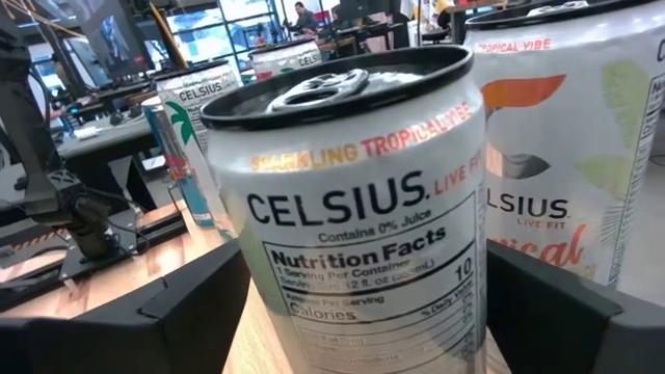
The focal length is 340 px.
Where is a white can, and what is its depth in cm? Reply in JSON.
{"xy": [285, 57], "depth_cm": 25.9}
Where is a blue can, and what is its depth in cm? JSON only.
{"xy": [153, 110], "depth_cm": 29.4}
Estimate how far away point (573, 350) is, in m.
0.066
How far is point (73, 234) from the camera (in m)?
0.585
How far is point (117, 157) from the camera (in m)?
0.951
